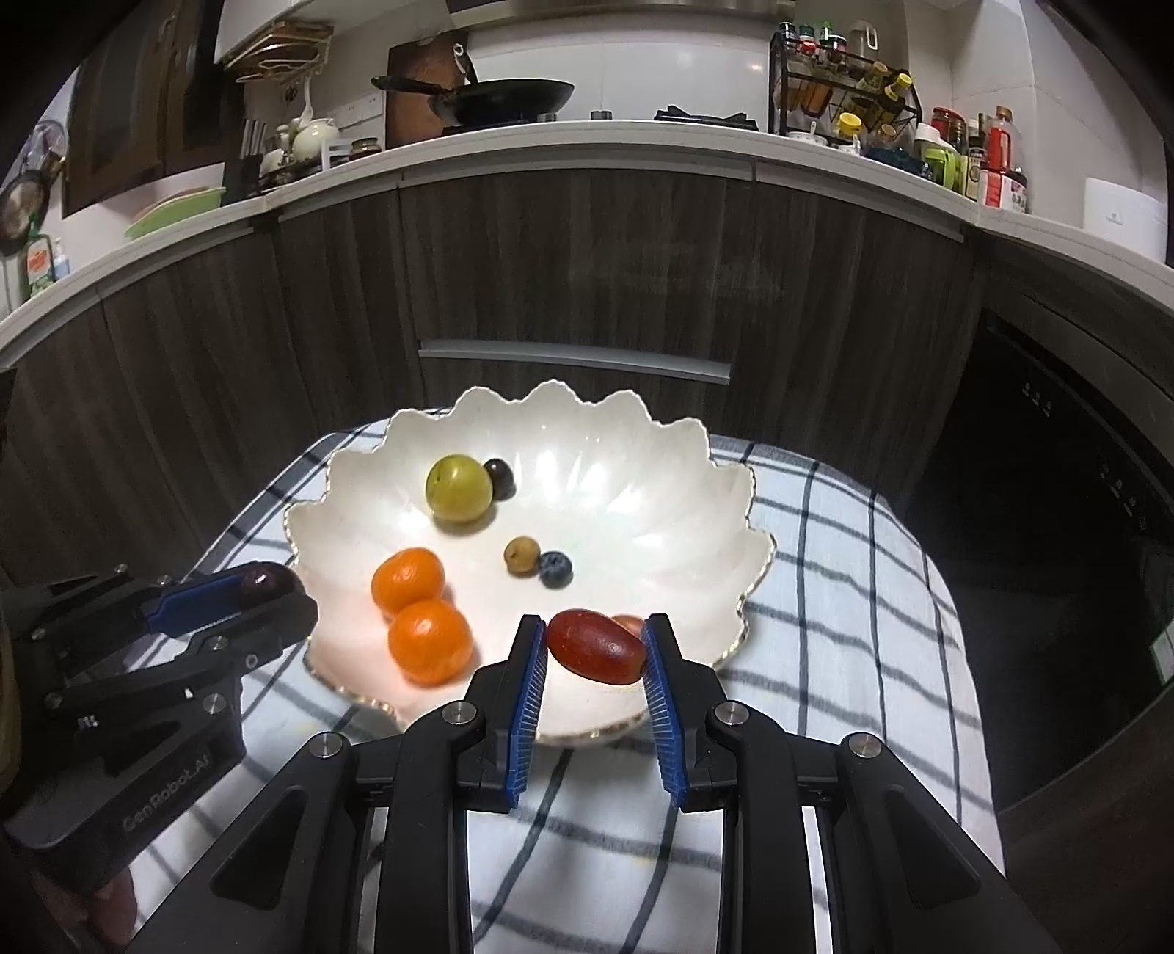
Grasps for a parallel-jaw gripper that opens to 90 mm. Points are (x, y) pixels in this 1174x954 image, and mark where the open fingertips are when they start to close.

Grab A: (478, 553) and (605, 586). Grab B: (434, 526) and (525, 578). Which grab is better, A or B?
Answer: A

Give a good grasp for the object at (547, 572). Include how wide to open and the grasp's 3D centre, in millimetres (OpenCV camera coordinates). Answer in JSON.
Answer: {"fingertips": [[525, 592], [551, 547]], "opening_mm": 40, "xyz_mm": [-35, 39, 281]}

